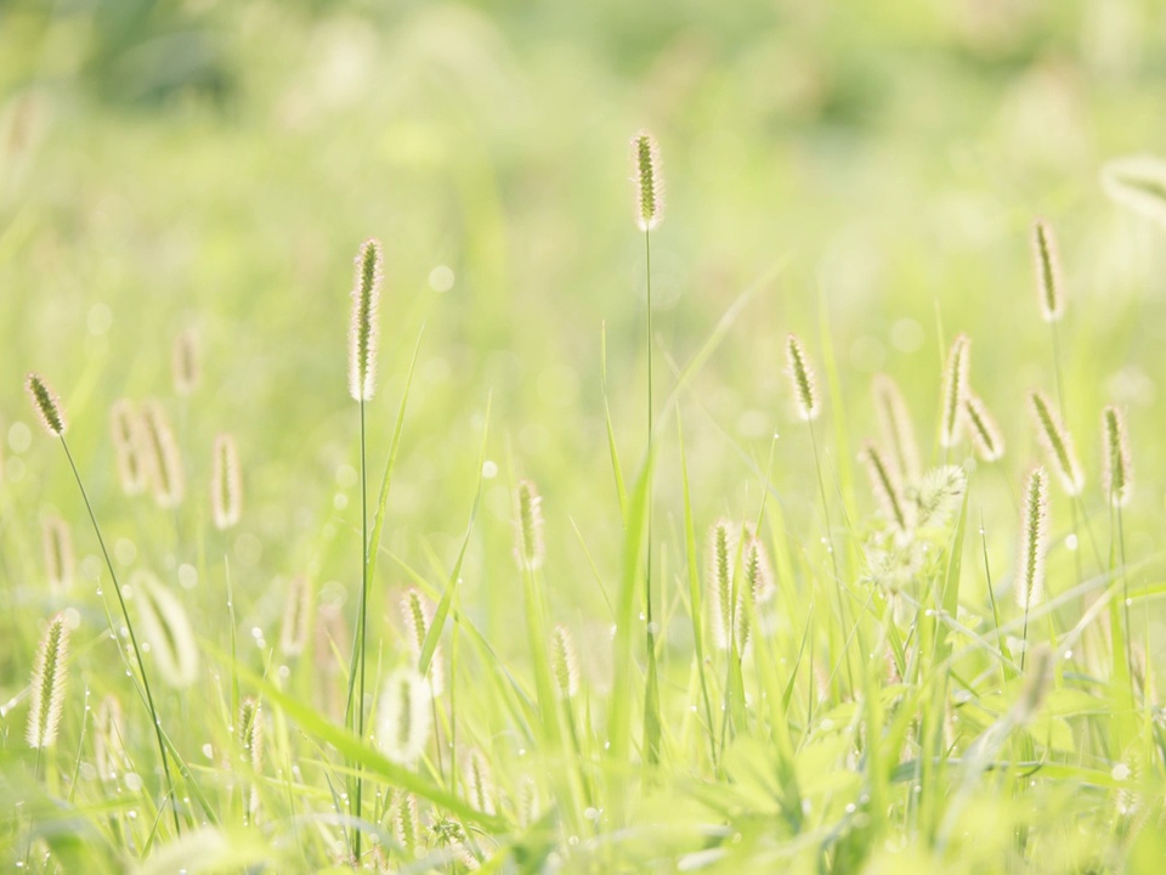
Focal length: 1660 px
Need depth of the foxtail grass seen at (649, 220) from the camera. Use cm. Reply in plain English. The foxtail grass seen at (649, 220) sits 67.0 centimeters from the camera.
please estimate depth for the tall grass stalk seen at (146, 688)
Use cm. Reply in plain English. The camera is separated from the tall grass stalk seen at (146, 688) by 64.8 centimeters.
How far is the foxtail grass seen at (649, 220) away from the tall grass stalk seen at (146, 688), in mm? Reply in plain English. The 3D distance between the foxtail grass seen at (649, 220) and the tall grass stalk seen at (146, 688) comes to 271 millimeters.
